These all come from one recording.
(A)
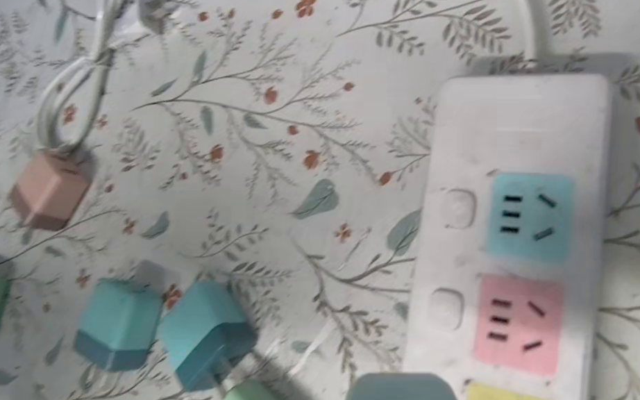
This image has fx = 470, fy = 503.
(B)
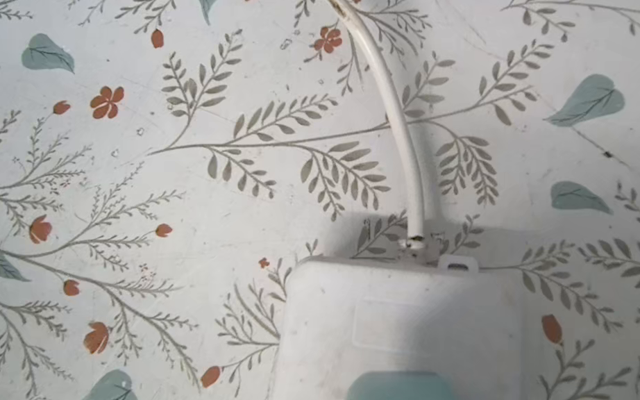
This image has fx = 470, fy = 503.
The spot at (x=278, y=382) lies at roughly 15 centimetres from the camera.
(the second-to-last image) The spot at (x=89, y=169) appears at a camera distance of 41 centimetres.
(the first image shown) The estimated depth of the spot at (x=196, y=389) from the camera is 28 centimetres.
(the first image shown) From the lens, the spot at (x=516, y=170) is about 19 centimetres away.
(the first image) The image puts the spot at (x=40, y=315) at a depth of 40 centimetres.
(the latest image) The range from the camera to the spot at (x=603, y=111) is 17 centimetres.
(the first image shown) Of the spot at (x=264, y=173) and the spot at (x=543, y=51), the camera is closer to the spot at (x=543, y=51).
